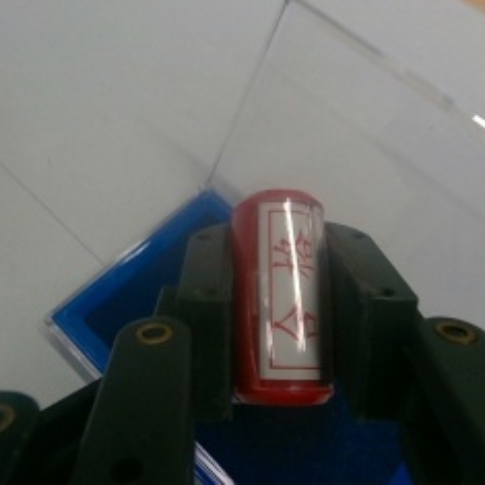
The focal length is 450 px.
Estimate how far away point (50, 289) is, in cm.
18.4
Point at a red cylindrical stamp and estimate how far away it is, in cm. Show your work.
Location: (277, 223)
Endpoints: (277, 190), (284, 403)
Span in the image = √((284 - 277)² + (403 - 190)²) = 213 px
Physical span ≈ 4.3 cm
Depth = focal length · physical span / span in the image = 450 · 4.3 / 213 = 9.1 cm
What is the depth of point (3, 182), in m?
0.204
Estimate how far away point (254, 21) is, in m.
0.274
